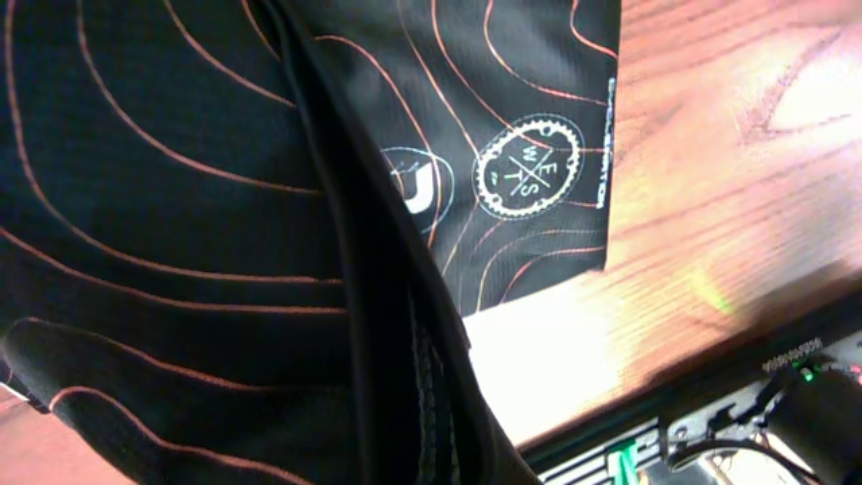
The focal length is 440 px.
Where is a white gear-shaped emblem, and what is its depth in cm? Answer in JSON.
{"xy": [543, 183], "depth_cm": 17.6}
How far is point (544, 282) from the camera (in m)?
0.22
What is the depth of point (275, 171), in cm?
14.7
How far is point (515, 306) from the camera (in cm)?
23.6
